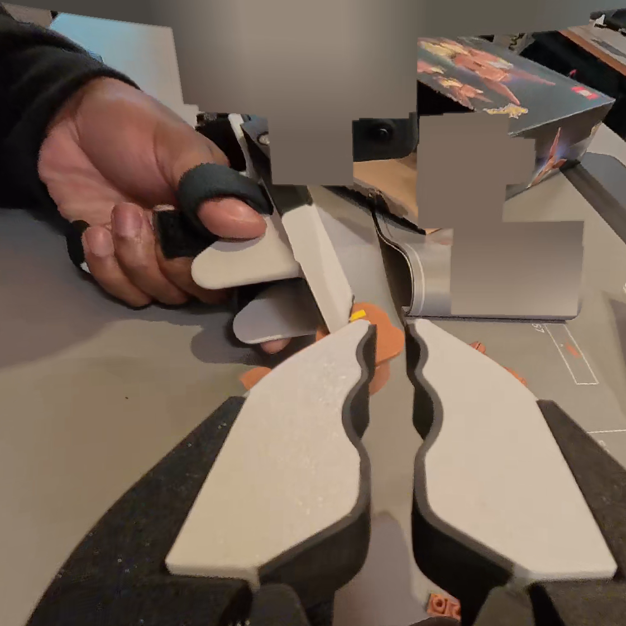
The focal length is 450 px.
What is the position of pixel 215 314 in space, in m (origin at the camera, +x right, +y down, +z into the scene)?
(-0.053, 0.003, 0.282)

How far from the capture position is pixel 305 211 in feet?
0.650

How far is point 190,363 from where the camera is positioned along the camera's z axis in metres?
0.252

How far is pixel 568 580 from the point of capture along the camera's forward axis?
0.054 meters

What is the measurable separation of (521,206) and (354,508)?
1.480 feet

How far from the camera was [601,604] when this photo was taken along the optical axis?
5.0 centimetres

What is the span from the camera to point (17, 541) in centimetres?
18.2

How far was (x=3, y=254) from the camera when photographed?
0.986ft

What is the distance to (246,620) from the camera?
0.195ft

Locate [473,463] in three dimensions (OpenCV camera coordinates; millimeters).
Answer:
(29, 27, 74)

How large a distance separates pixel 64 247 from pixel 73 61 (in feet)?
0.334

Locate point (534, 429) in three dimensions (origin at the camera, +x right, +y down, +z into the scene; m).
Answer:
(0.044, 0.023, 0.079)

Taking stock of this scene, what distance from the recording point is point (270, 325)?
0.776 feet

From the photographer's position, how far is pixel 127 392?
0.235m
